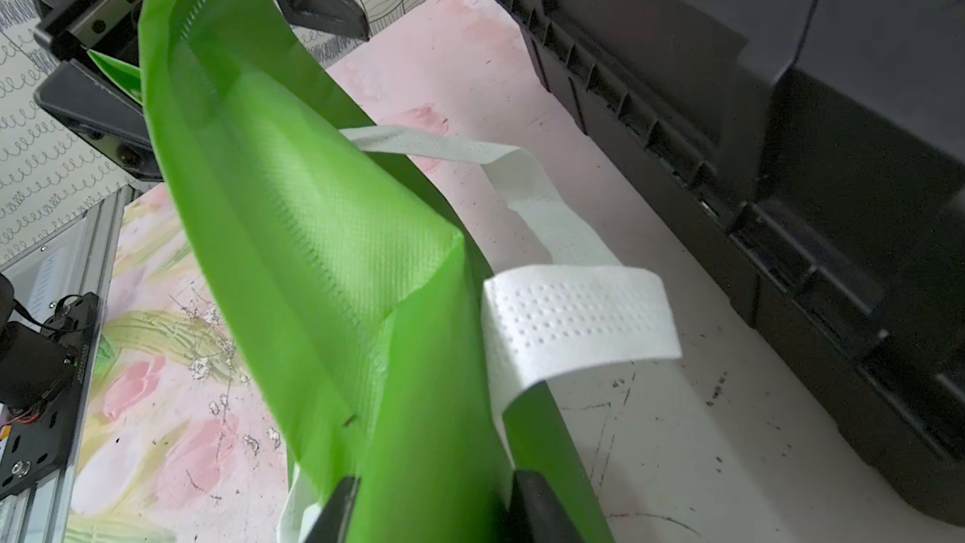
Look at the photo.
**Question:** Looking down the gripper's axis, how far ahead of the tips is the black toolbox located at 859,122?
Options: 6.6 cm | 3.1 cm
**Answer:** 6.6 cm

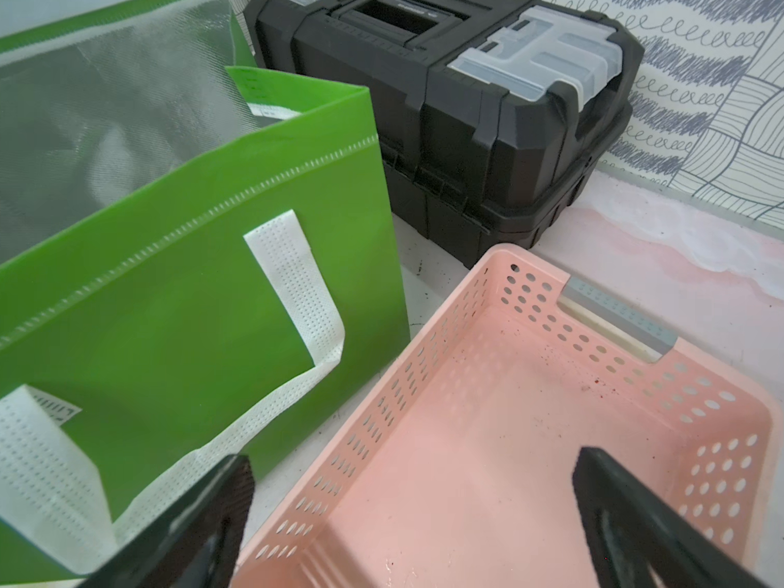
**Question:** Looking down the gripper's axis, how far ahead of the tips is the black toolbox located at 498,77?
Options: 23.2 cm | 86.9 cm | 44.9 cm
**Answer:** 23.2 cm

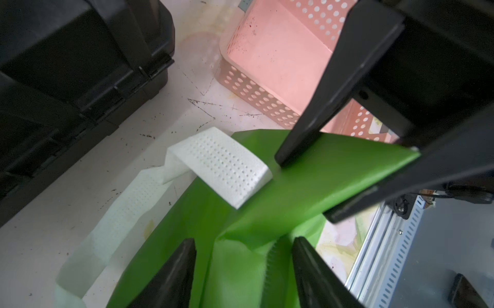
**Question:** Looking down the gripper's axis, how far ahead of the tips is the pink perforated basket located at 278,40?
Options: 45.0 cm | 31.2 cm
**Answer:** 31.2 cm

